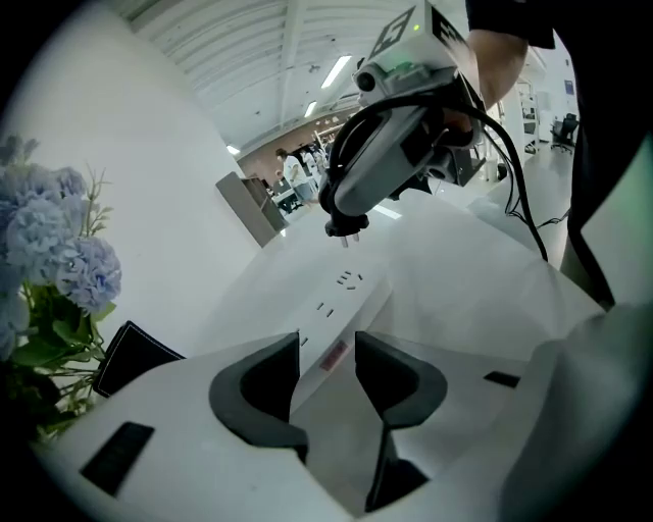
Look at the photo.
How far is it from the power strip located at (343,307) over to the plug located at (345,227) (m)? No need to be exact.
0.07
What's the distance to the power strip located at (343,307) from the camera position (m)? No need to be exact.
0.13
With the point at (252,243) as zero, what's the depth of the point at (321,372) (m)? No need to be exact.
-0.77
